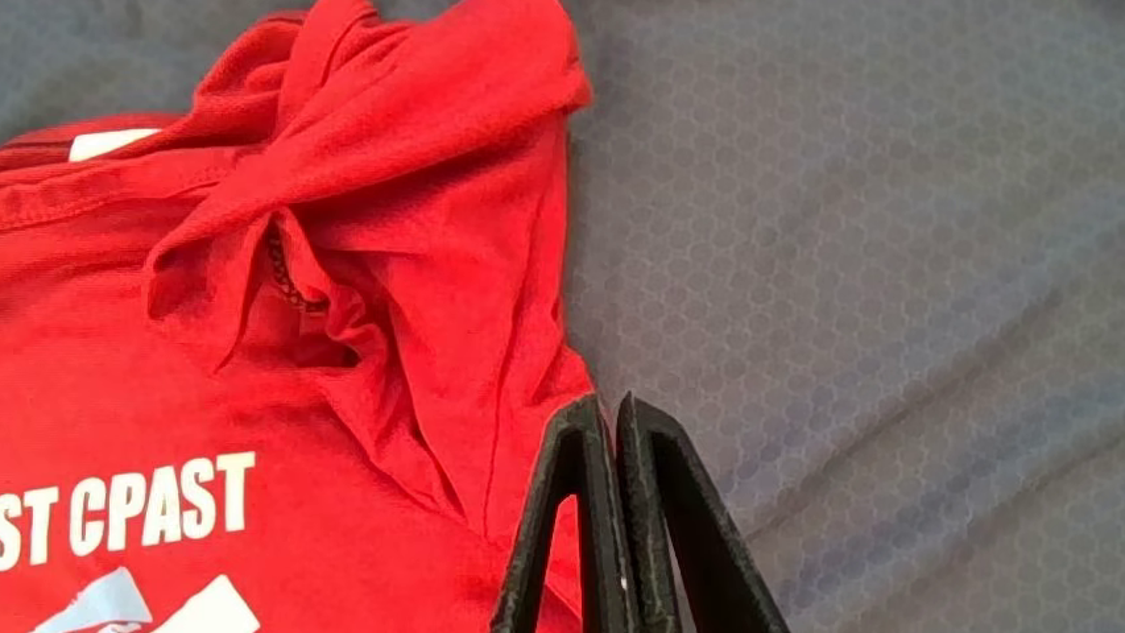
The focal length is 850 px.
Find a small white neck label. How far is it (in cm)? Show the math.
Position in the image: (111, 143)
Edges: (71, 150), (157, 131)
Size in the image = sqrt((157 - 71)**2 + (150 - 131)**2) = 88 px
True size ~ 3.1 cm
Distance = focal length * true size / size in the image = 850 * 3.1 / 88 = 29.9 cm
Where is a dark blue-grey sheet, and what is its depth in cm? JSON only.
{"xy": [1013, 342], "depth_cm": 24.4}
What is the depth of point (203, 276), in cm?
24.1
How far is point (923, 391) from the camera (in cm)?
24.6
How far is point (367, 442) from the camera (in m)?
0.259
